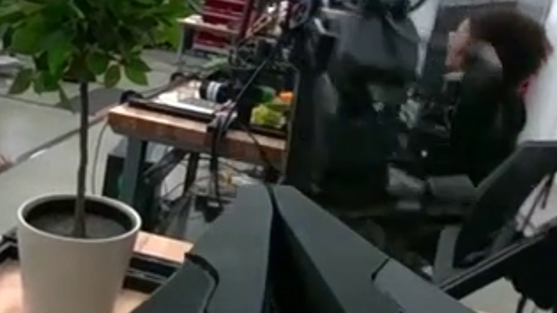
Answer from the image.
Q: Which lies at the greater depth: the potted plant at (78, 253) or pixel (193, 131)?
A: Pixel (193, 131).
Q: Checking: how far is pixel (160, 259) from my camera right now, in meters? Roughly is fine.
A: 0.84 meters.
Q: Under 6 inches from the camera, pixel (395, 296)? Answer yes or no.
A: Yes.
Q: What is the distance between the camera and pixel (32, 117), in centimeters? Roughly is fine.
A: 454 centimeters.
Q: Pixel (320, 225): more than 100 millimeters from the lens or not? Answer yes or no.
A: No.
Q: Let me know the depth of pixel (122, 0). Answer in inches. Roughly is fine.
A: 20 inches.
